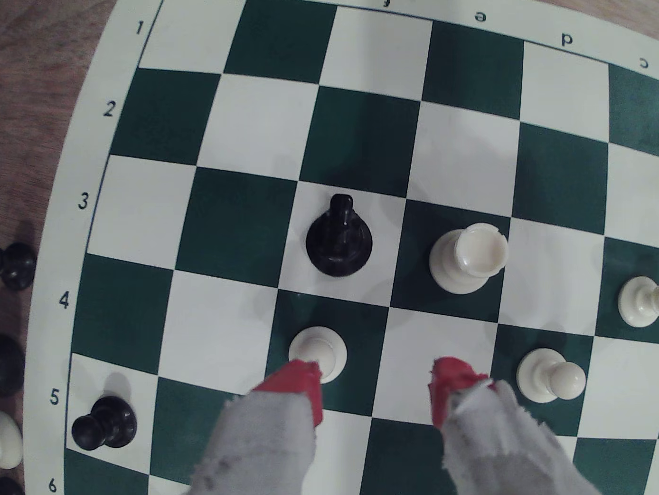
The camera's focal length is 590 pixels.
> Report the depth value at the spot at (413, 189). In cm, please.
19.7 cm
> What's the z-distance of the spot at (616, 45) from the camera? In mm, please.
206 mm
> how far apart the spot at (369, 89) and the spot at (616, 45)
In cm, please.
10.8 cm
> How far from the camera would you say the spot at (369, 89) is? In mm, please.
204 mm
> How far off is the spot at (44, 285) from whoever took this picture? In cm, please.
19.5 cm
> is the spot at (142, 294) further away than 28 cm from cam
no
